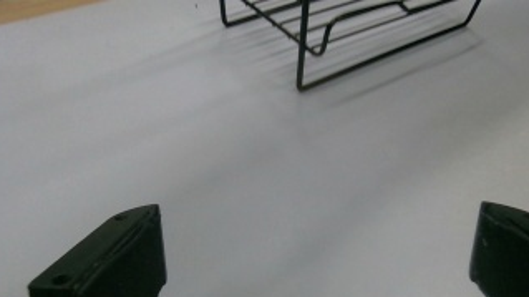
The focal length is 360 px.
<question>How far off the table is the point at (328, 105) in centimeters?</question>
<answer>0.0 cm</answer>
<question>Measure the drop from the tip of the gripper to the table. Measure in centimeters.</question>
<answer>6.5 cm</answer>
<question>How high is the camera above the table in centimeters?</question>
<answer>16.0 cm</answer>
